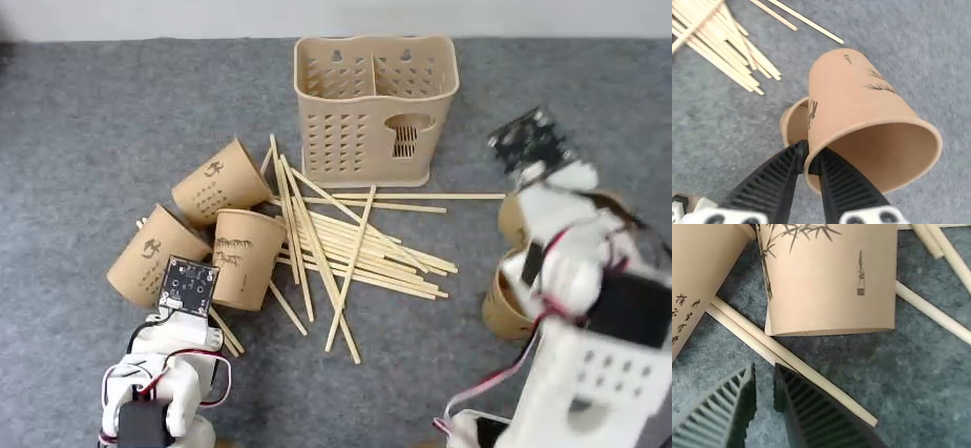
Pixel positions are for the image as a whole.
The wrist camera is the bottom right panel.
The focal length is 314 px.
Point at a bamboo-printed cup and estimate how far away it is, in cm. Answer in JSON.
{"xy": [827, 245], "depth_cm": 11.5}
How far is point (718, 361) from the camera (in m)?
0.17
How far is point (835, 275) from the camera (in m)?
0.12
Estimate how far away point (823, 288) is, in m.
0.12
